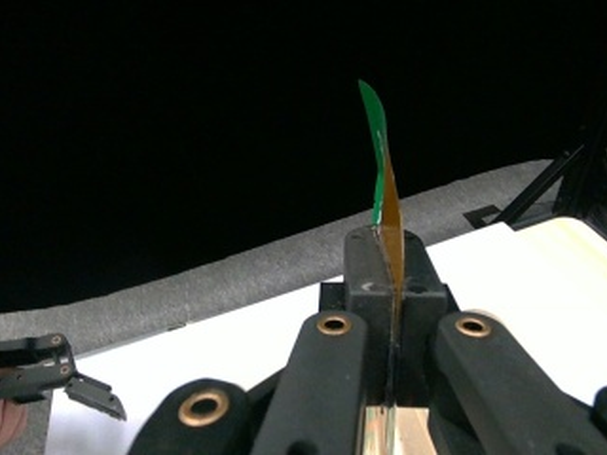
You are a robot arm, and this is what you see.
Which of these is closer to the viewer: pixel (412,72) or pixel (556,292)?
pixel (556,292)
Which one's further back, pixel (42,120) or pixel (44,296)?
pixel (44,296)
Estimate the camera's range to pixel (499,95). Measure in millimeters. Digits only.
1182
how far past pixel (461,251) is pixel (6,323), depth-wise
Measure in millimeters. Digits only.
815
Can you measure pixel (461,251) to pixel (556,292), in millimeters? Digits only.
103
